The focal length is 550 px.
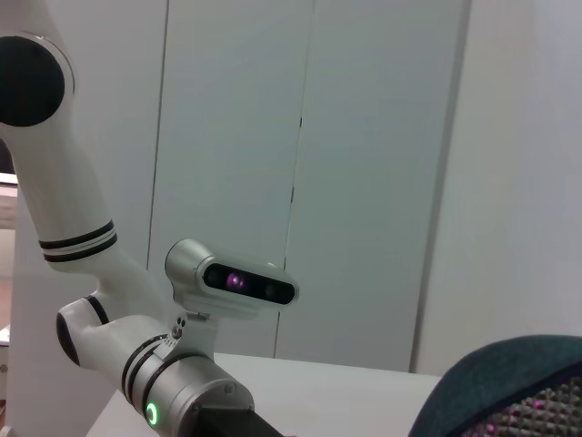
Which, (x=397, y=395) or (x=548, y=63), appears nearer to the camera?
(x=397, y=395)

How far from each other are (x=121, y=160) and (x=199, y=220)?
25.4 cm

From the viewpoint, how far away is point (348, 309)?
4.694 feet

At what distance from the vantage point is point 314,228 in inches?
55.14

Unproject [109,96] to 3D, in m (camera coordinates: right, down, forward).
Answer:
(-0.476, -0.314, 1.408)

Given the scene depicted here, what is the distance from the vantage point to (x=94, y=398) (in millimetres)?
1585

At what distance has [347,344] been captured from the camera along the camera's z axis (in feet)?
4.75

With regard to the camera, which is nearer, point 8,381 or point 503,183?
point 503,183

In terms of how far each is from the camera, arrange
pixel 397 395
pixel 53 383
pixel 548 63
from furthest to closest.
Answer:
pixel 53 383
pixel 548 63
pixel 397 395

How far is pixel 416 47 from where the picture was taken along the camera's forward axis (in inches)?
51.94

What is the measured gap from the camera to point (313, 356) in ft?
4.80

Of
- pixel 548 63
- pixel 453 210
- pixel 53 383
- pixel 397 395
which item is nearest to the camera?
pixel 397 395

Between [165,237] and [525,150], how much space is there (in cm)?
92.8

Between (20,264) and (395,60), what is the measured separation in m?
1.14

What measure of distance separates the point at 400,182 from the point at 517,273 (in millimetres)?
502

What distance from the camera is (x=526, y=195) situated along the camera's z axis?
0.90 metres

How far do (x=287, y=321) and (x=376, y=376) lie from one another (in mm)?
769

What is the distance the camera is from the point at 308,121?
1363mm

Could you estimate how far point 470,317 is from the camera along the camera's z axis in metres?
1.10

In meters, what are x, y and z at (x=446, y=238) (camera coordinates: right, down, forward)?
(0.349, 0.040, 1.284)

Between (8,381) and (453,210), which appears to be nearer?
(453,210)

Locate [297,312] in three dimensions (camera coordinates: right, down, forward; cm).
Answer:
(0.2, 24.3, 145.4)

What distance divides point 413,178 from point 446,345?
1.327 ft
